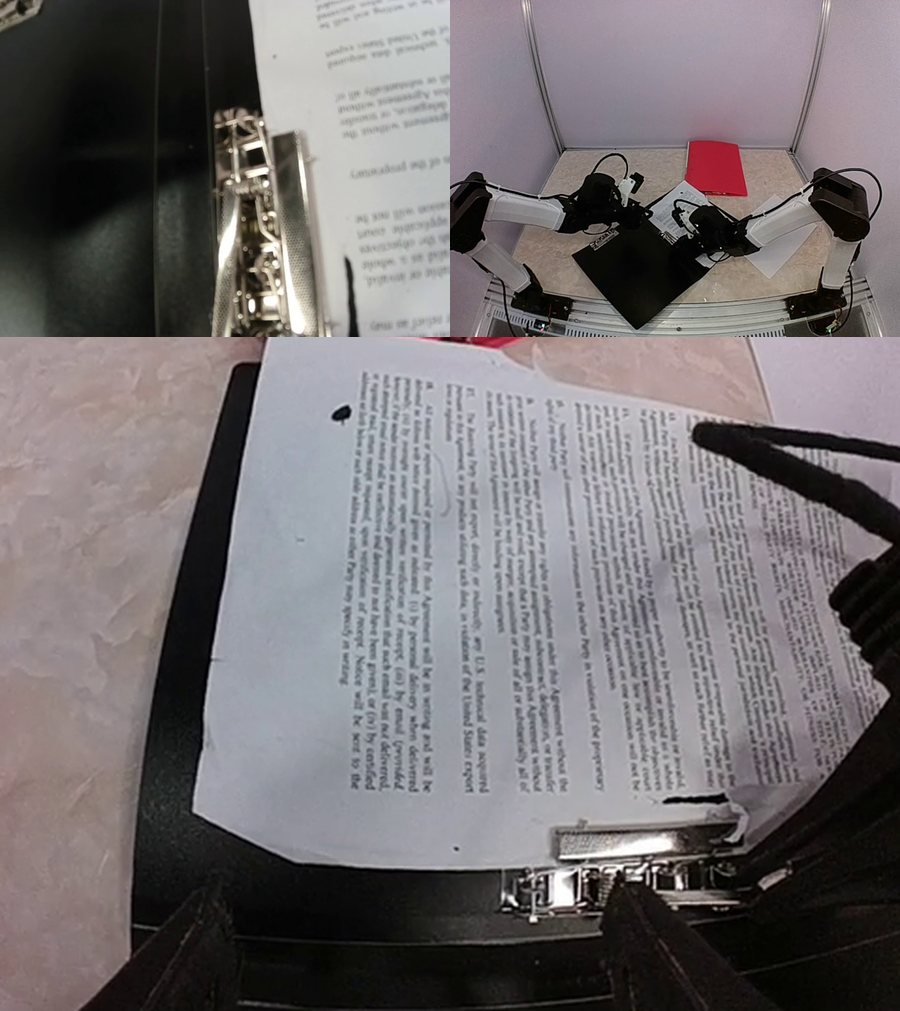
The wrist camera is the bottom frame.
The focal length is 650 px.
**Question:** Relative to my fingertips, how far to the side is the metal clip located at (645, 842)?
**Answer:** 6.4 cm right

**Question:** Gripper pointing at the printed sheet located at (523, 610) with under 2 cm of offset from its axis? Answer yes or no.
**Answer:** no

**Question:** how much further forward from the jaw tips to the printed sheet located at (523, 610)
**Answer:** about 13.0 cm

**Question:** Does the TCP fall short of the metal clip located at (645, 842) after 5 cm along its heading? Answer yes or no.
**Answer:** yes

